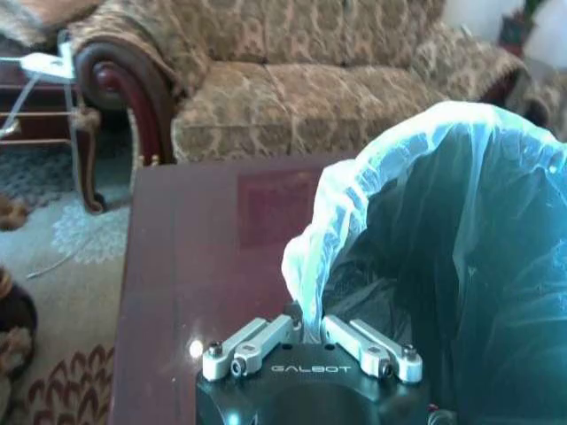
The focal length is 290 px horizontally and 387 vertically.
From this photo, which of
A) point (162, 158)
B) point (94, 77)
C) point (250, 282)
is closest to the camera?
point (250, 282)

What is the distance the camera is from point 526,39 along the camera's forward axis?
2302 millimetres

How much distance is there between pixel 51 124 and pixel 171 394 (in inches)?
46.74

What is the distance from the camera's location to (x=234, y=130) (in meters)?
1.273

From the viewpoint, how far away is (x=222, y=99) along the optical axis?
1304 mm

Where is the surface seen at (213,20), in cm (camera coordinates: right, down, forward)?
(-40.7, -79.4, 157.5)

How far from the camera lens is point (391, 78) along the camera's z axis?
5.906 ft

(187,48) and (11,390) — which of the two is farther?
(187,48)

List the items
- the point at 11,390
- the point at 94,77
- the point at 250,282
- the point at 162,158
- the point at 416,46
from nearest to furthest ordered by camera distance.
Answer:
the point at 250,282
the point at 11,390
the point at 94,77
the point at 162,158
the point at 416,46

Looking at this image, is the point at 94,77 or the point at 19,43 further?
the point at 19,43

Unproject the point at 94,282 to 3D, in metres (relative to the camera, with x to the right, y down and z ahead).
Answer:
(-0.807, 0.214, 1.197)

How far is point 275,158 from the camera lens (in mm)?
981

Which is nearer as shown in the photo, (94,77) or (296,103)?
(94,77)

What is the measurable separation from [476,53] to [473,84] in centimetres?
16.4

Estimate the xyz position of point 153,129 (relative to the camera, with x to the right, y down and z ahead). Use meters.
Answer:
(-0.567, -0.269, 1.222)

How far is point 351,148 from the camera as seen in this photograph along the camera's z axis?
1466 mm

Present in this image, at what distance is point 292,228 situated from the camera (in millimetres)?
754

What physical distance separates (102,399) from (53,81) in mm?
943

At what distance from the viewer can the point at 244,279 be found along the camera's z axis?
0.629 metres

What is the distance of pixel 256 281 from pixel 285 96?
998mm

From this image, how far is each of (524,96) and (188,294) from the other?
76.80 inches

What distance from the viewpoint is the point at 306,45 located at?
177.5 cm

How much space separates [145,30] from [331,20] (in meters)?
1.098
